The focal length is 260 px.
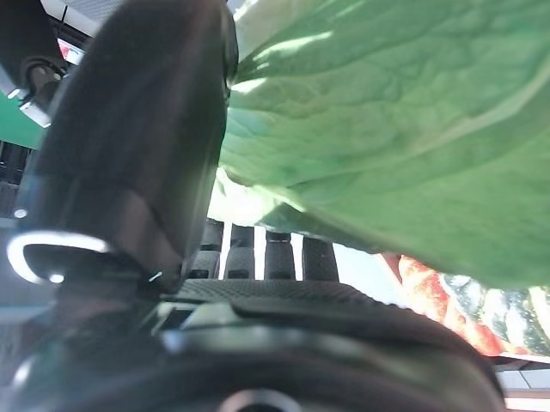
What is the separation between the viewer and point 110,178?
0.162 ft

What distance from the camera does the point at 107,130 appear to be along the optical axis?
5.1 cm

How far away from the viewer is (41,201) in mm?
47

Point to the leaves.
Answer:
[387, 129]

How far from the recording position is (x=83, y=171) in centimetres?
4.9

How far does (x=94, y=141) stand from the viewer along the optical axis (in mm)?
51

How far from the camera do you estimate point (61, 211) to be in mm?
47

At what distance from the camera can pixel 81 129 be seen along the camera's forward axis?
0.167 ft

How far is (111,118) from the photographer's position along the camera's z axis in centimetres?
5.2
